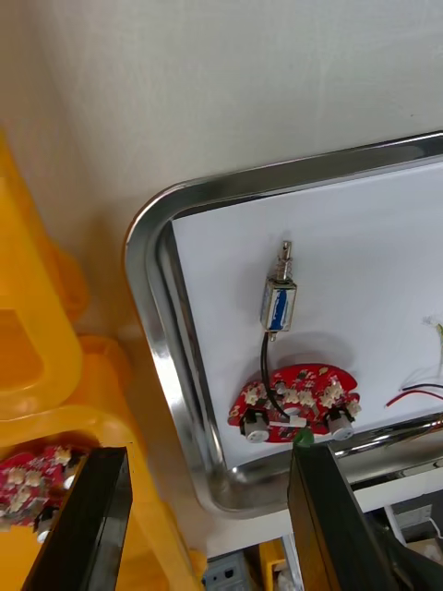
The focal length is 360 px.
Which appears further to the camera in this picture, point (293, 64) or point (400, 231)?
point (400, 231)

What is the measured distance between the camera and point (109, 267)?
0.657 ft

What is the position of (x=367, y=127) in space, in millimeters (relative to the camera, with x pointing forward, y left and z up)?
(189, -82, 84)

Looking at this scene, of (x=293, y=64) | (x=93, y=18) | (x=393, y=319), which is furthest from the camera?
(x=393, y=319)

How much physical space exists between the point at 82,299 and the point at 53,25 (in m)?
0.124

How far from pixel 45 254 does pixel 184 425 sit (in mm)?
140

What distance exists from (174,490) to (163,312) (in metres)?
0.180

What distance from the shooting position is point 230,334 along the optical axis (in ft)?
0.756

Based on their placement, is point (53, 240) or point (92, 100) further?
point (53, 240)

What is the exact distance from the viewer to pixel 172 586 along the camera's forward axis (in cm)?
23.4

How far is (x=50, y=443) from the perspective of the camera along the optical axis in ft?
0.792

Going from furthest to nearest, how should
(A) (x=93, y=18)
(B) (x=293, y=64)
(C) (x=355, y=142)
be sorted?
1. (C) (x=355, y=142)
2. (B) (x=293, y=64)
3. (A) (x=93, y=18)

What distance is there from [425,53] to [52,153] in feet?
0.622

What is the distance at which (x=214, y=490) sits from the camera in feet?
0.859

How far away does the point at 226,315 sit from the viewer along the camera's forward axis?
0.734 feet

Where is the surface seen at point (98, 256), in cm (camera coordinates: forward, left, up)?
(19.6, 6.2, 1.6)

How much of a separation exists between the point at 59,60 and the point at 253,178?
0.322 feet

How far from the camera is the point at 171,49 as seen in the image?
0.160 meters

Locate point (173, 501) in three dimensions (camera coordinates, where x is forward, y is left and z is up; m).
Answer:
(0.295, 0.032, -0.177)

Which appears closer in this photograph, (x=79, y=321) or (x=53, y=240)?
(x=53, y=240)

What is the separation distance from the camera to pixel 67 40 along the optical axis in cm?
15.2

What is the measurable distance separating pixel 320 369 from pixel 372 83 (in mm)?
166

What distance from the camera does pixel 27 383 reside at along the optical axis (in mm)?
148
